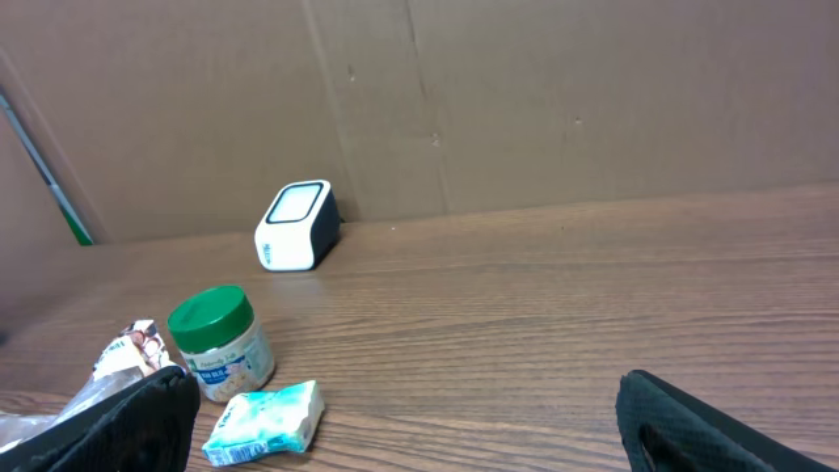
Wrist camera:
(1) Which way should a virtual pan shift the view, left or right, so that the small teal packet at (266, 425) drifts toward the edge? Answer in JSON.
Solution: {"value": "right"}
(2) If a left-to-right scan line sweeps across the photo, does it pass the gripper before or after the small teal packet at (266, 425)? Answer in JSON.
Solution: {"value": "after"}
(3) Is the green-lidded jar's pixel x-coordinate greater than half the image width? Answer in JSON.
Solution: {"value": "no"}
